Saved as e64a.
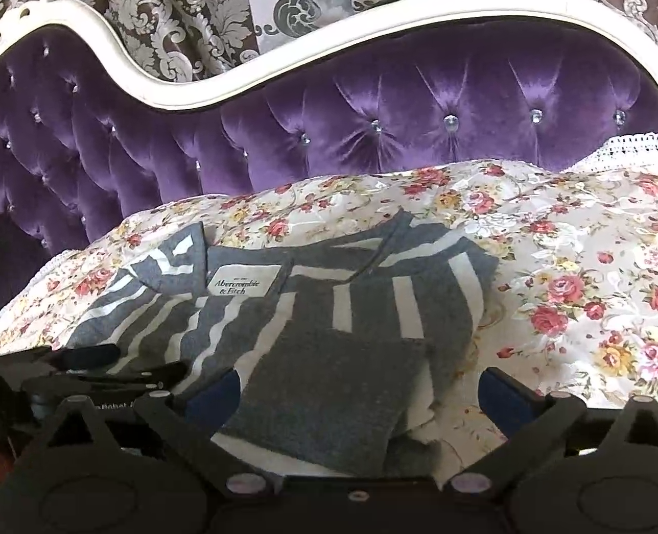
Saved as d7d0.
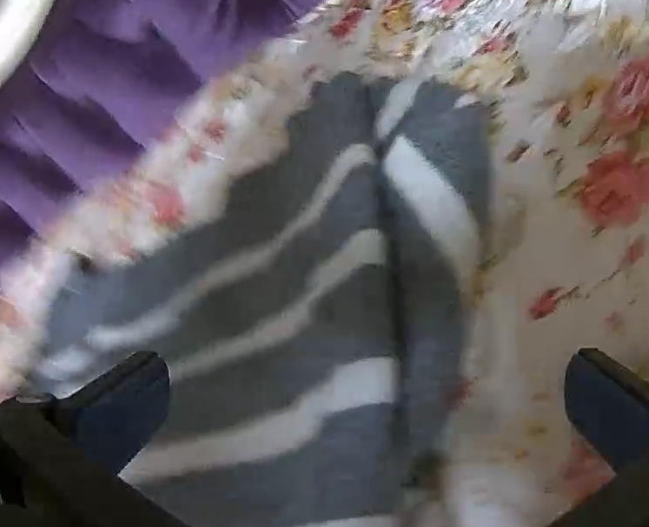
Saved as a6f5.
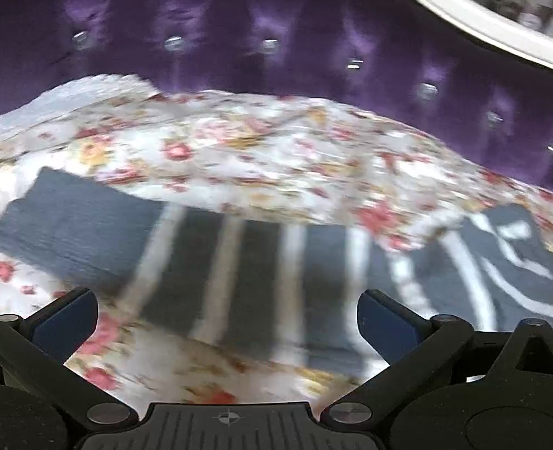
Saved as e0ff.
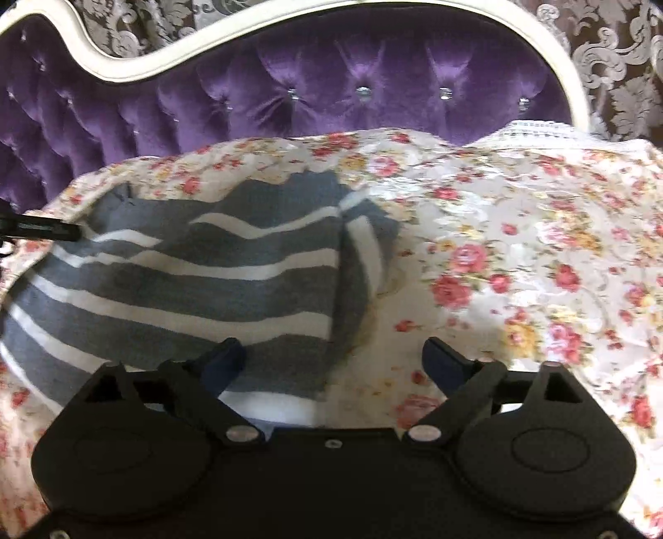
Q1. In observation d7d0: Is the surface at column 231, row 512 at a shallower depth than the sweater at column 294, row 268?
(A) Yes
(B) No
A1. A

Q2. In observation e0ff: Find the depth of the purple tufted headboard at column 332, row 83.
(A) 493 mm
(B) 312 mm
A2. B

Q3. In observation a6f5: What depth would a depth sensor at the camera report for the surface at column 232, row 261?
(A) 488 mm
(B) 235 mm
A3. B

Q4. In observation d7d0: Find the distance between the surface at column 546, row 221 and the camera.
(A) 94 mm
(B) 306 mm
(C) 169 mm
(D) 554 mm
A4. C

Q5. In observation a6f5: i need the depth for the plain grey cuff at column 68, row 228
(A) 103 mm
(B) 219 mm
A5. B

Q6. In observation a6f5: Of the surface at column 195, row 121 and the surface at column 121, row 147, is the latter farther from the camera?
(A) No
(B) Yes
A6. A

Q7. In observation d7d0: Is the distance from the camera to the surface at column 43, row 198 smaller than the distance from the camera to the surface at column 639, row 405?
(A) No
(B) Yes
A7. A

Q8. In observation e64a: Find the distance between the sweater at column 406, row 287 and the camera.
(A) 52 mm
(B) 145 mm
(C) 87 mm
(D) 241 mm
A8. D

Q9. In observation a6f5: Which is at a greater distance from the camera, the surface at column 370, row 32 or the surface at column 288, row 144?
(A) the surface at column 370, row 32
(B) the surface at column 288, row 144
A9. A

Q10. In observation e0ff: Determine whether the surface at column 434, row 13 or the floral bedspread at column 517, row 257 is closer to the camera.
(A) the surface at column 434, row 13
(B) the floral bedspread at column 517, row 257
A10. B

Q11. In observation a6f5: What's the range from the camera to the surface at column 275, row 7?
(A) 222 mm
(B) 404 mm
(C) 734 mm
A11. B

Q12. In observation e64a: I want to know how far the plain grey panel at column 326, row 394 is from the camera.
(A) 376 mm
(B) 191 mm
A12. B

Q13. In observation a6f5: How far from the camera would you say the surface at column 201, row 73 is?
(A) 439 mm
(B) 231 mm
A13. A

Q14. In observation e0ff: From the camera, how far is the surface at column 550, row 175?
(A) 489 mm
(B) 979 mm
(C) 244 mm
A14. C

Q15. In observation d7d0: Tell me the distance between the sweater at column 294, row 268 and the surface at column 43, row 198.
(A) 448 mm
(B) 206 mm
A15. A

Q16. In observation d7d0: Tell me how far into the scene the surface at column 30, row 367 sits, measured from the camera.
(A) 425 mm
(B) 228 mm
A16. A

